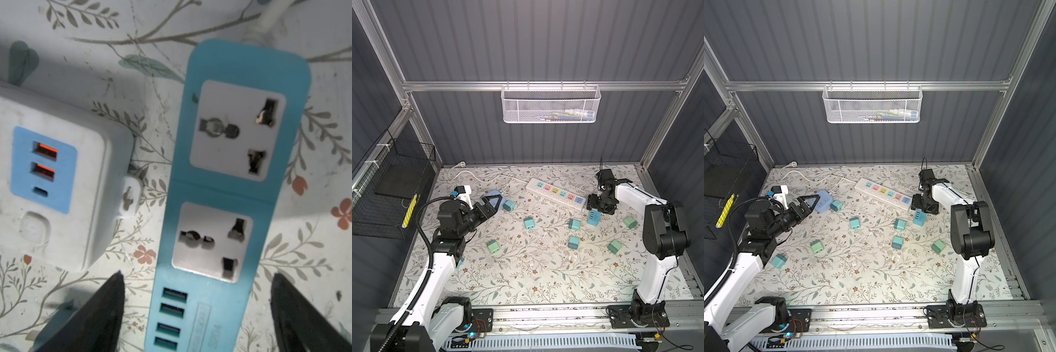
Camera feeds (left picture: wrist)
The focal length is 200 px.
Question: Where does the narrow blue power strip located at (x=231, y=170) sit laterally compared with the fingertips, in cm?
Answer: right: 1.6 centimeters

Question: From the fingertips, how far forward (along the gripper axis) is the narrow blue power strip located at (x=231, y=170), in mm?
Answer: 16 millimeters

